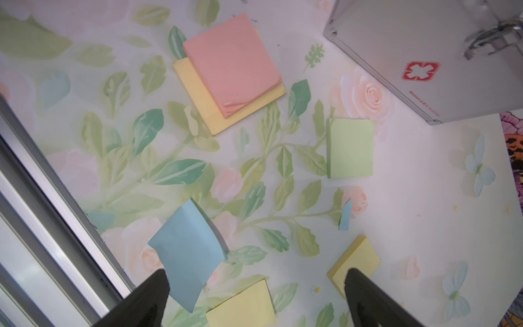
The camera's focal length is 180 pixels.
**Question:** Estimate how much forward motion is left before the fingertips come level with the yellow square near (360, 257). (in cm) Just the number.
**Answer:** 12.8

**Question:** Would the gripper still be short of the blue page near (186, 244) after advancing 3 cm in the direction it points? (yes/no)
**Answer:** yes

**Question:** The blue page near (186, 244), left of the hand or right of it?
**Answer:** left

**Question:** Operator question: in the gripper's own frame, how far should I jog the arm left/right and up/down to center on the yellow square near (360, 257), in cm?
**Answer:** right by 15.2 / down by 13.9

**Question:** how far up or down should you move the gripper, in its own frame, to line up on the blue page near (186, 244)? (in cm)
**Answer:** down by 7.1

